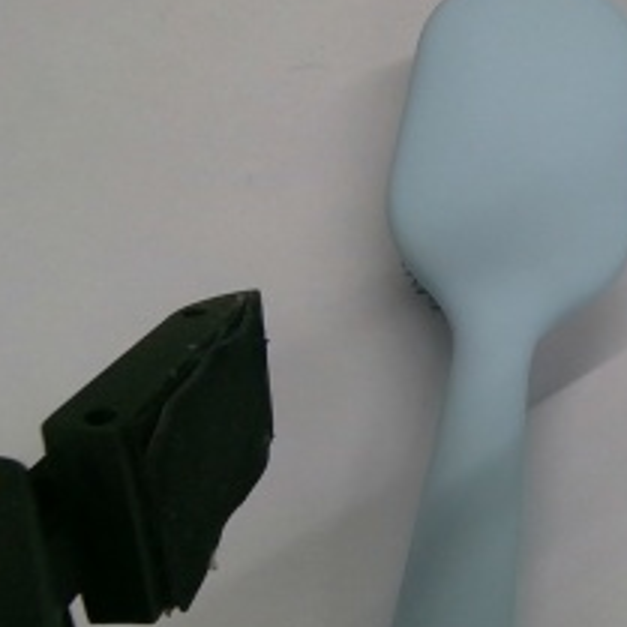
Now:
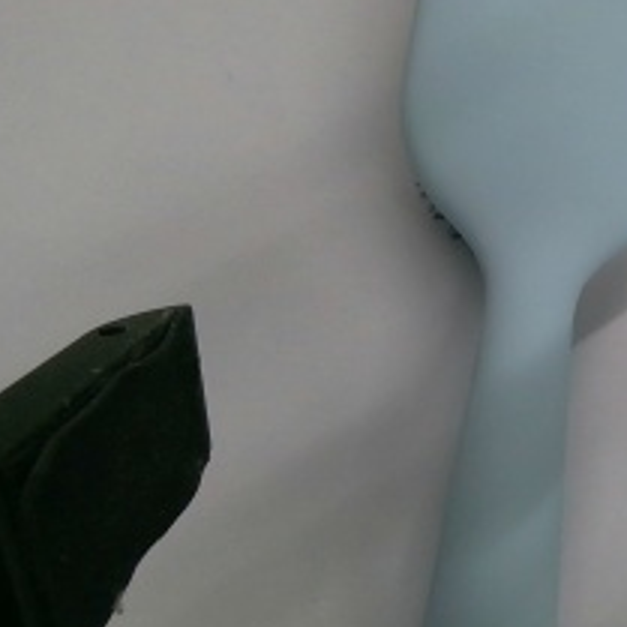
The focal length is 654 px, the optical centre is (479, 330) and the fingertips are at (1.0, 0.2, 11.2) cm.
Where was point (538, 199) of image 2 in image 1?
[497, 265]
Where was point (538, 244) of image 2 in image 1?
[496, 302]
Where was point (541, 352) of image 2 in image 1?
[500, 387]
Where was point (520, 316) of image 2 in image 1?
[482, 360]
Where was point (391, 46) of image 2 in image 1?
[386, 152]
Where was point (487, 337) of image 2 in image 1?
[451, 380]
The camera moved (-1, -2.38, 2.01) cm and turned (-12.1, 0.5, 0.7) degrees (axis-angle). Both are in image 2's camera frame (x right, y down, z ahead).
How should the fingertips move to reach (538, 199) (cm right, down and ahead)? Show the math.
Same point in image 1: (497, 265)
Lens distortion: small
Without the rotation = (497, 265) rotated by (12.1, -0.5, -0.7) degrees = (490, 120)
Parallax in y = 120 - 199 = -79 px
Pixels from centre = 120 - 330 = -210 px
Depth = (focal length · move down - pixels from centre · move ahead) / parallax = (654 · (-2.38) - (-210) · 2.01) / (-79) = (-1556.52 - (-422.1)) / (-79) = -1134.42 / (-79) = 14.4 cm
Right of the camera = (x - centre x) · depth / focal length = (538 - 479) · 14.4 / 654 = 1.3 cm
Down from the camera = (y - centre y) · depth / focal length = (199 - 330) · 14.4 / 654 = -2.9 cm
Offset = (right, down, depth) - fingertips = (1.3, -2.9, 14.4) - (1.0, 0.2, 11.2) = (0.3, -3.1, 3.2) cm
Would closing now pinch that exact spot? no
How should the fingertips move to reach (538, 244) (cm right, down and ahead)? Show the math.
Same point in image 1: (496, 302)
Lens distortion: small
Without the rotation = (496, 302) rotated by (12.1, -0.5, -0.7) degrees = (490, 160)
Parallax in y = 160 - 244 = -84 px
Pixels from centre = 160 - 330 = -170 px
Depth = (focal length · move down - pixels from centre · move ahead) / parallax = (654 · (-2.38) - (-170) · 2.01) / (-84) = (-1556.52 - (-341.7)) / (-84) = -1214.82 / (-84) = 14.5 cm
Right of the camera = (x - centre x) · depth / focal length = (538 - 479) · 14.5 / 654 = 1.3 cm
Down from the camera = (y - centre y) · depth / focal length = (244 - 330) · 14.5 / 654 = -1.9 cm
Offset = (right, down, depth) - fingertips = (1.3, -1.9, 14.5) - (1.0, 0.2, 11.2) = (0.3, -2.1, 3.3) cm
Would closing now pinch that exact spot? no
